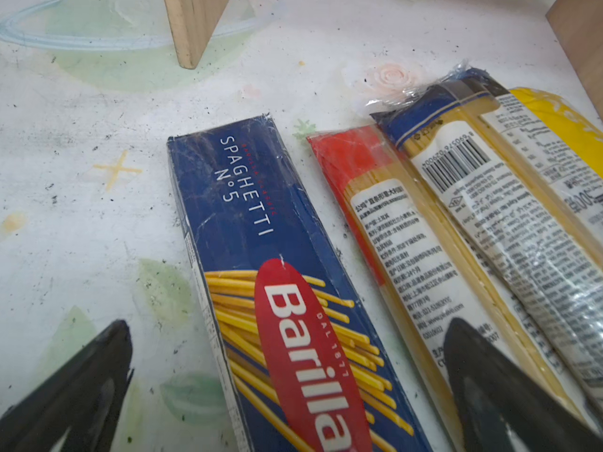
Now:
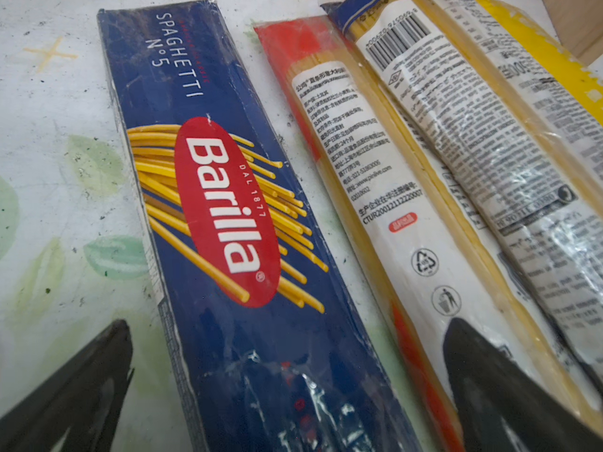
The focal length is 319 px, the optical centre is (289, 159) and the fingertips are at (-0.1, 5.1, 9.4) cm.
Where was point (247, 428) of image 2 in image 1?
out of view
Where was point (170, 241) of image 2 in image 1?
[260, 408]
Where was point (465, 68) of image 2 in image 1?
[530, 201]
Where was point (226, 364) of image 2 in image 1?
out of view
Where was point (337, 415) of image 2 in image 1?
out of view
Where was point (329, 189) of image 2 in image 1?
[394, 315]
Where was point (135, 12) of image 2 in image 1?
[201, 138]
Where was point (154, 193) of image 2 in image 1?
[237, 348]
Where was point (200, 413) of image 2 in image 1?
out of view
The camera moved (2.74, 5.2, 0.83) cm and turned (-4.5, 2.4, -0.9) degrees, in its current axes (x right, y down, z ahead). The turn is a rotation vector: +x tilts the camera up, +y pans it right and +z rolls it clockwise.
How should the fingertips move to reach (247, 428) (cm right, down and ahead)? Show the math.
Same point in image 1: out of view, so can't triangulate
Estimated depth ≈ 9.6 cm
Right of the camera ≈ -1.3 cm
Down from the camera ≈ 7.6 cm
Offset = (right, down, depth) - fingertips = (-1.3, 7.6, 9.6) - (-0.1, 5.1, 9.4) = (-1.2, 2.5, 0.2) cm
If I closed now, would that point be between the fingertips? no
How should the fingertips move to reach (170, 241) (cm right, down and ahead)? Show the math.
Same point in image 1: (260, 408)
Lens distortion: small
Corrected for the turn = (260, 408) rotated by (4.5, -2.4, 0.9) degrees = (245, 370)
Shift in y = 370 - 241 = 129 px
Pixels from centre = 370 - 159 = 211 px
Depth = (focal length · move down - pixels from centre · move ahead) / shift = (319 · 5.2 - 211 · 0.83) / 129 = (1658.8 - 175.13) / 129 = 1483.67 / 129 = 11.5 cm
Right of the camera ≈ -4.3 cm
Down from the camera ≈ 2.8 cm
Offset = (right, down, depth) - fingertips = (-4.3, 2.8, 11.5) - (-0.1, 5.1, 9.4) = (-4.2, -2.3, 2.1) cm
If I closed now, would that point be between the fingertips? no
